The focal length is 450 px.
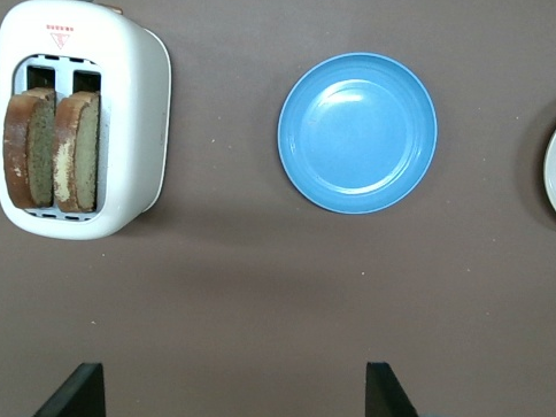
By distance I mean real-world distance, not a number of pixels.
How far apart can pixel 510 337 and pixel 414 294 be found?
0.160 metres

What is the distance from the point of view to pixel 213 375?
638 mm

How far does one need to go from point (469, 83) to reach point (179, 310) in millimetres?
487

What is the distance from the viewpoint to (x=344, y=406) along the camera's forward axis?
65.9 cm

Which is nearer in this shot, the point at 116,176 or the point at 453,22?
the point at 116,176

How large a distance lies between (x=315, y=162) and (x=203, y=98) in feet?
0.534

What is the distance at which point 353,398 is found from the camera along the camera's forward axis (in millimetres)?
657

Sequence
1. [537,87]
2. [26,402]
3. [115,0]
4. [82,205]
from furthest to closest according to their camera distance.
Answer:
[26,402], [537,87], [115,0], [82,205]

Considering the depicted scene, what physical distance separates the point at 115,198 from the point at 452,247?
44.3 cm

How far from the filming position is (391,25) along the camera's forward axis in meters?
0.549

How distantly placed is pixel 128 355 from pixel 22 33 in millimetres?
438

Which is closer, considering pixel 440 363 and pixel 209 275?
pixel 209 275

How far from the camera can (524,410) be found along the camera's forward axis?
26.59 inches

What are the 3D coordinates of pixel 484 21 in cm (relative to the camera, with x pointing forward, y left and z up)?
(55.4, -25.6, 23.3)

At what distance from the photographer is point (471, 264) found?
2.040 ft

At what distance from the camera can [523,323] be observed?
2.115 feet

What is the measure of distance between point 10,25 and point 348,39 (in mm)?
368

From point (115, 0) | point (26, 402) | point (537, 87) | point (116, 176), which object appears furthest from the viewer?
point (26, 402)

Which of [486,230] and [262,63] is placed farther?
[486,230]

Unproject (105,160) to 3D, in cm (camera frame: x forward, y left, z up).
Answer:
(40.9, 16.1, 4.5)

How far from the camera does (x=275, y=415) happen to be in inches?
25.85

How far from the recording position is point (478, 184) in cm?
59.8

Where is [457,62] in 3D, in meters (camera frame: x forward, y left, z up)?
(0.563, -0.226, 0.184)
